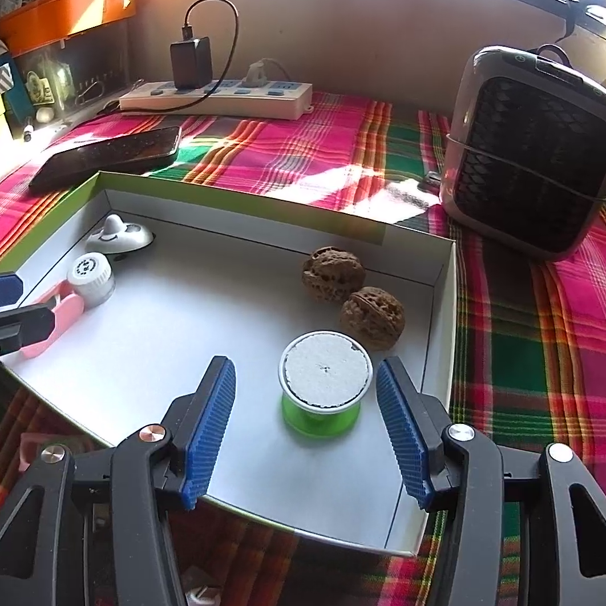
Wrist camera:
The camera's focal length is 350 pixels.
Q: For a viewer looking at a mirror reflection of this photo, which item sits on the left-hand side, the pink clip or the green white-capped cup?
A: the green white-capped cup
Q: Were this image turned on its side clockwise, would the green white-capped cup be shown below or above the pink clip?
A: below
